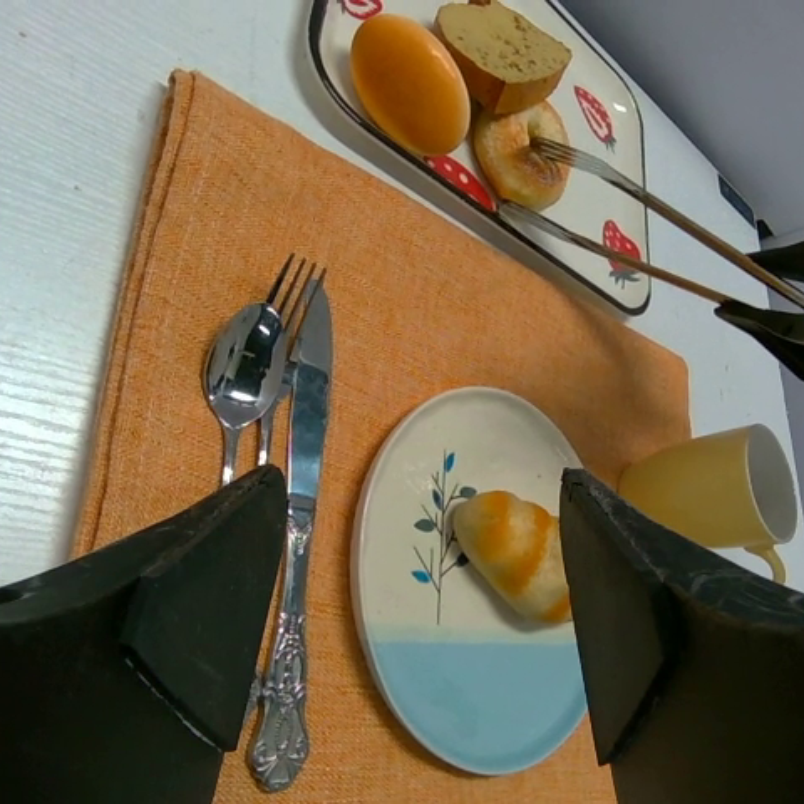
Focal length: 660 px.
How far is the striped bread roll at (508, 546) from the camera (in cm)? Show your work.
Real span ≈ 6.9 cm
Edge pixels: (500, 491), (518, 615)
Span in the image = sqrt((518 - 500)^2 + (615 - 491)^2) = 125 px
Distance from the camera = focal length * real span / span in the image = 660 * 6.9 / 125 = 36.4 cm
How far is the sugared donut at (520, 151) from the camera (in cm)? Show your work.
Real span ≈ 6.5 cm
Edge pixels: (514, 115), (533, 210)
Span in the image = sqrt((533 - 514)^2 + (210 - 115)^2) = 97 px
Distance from the camera = focal length * real span / span in the image = 660 * 6.5 / 97 = 44.2 cm
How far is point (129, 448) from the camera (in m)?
0.245
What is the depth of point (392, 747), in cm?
30.4
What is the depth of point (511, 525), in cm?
34.0
